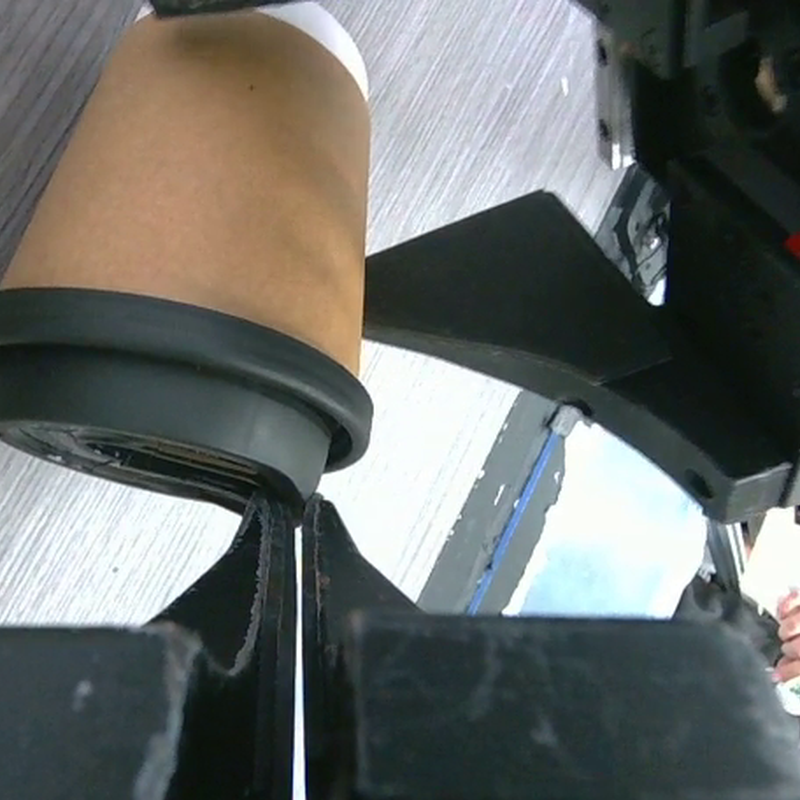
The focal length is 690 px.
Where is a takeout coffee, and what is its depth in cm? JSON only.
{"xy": [209, 185], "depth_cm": 12.7}
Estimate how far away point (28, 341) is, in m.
0.115
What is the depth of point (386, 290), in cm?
18.6
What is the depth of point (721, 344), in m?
0.138
